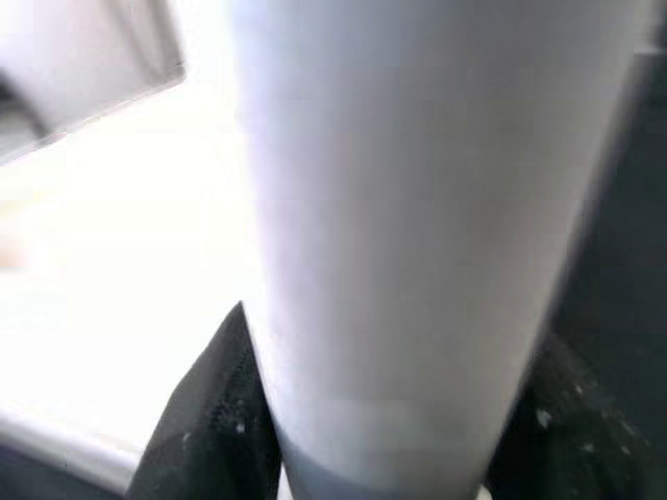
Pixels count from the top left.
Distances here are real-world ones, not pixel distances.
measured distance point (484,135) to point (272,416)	4.9 cm
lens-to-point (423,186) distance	4.3 cm
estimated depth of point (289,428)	6.1 cm
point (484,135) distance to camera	4.2 cm
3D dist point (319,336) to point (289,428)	1.9 cm
